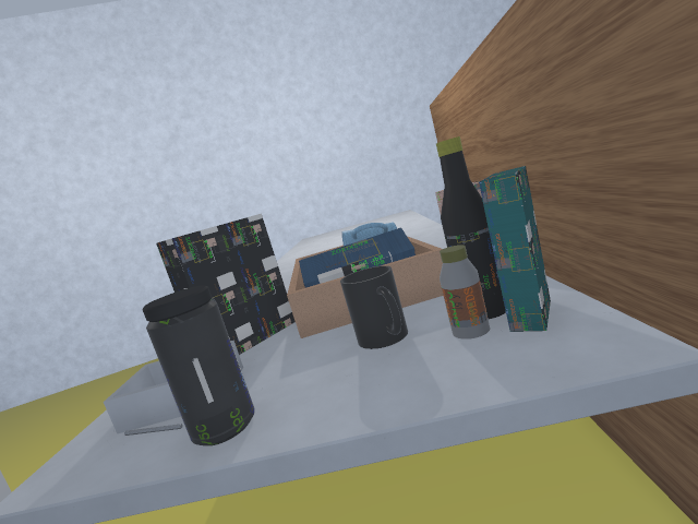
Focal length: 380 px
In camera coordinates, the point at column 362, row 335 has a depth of 49 cm.
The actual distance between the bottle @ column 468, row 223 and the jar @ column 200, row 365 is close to 34 cm.
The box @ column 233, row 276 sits 61 cm from the camera.
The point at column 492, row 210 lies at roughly 40 cm from the camera.
